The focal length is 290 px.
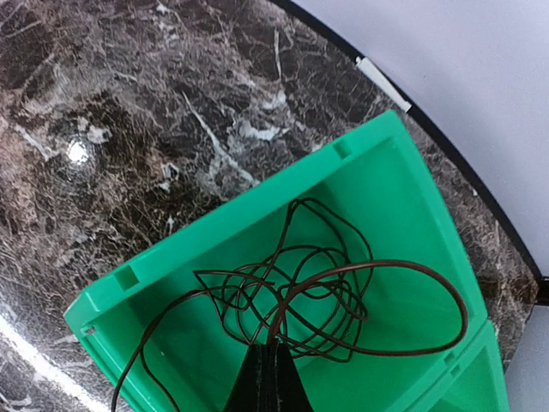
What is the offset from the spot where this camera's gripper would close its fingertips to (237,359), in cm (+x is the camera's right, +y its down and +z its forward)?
(-1.8, 4.1, 7.0)

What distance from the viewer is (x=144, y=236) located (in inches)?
6.33

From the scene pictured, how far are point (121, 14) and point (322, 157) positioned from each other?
19.4 cm

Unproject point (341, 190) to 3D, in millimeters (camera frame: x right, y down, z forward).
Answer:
(44, -10, 168)

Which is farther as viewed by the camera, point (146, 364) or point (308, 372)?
point (308, 372)

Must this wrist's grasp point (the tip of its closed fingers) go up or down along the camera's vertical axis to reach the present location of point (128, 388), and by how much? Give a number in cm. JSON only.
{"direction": "down", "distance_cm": 3.5}

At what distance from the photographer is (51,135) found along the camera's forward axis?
6.00 inches

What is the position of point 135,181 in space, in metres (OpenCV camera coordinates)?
(-0.078, -0.015, 0.163)

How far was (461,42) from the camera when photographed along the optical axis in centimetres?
16.3

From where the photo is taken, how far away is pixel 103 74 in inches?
6.48

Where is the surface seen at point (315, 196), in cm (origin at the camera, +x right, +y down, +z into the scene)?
(3.0, -0.7, 18.1)

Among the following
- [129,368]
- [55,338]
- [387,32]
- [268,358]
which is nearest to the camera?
[268,358]

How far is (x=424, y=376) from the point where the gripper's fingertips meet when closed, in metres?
0.077

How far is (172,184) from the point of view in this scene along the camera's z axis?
0.168m

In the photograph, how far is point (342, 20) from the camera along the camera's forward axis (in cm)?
21.7

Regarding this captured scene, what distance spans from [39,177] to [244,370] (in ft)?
0.554

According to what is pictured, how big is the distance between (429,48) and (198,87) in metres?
0.182

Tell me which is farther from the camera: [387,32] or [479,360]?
[387,32]

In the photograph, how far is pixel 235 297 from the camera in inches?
6.57

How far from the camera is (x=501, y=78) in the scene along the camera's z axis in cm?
16.1

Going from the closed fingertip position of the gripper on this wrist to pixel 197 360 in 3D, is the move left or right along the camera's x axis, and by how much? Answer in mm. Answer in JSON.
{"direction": "left", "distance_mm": 42}

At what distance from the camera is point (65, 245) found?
14.8 cm

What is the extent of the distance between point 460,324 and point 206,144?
176 mm

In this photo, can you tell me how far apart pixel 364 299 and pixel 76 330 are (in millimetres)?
172

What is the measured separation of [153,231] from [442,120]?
26.2cm

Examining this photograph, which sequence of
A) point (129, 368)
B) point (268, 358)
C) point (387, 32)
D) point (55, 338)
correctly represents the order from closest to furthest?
point (268, 358) < point (129, 368) < point (55, 338) < point (387, 32)

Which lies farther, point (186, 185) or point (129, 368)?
point (186, 185)
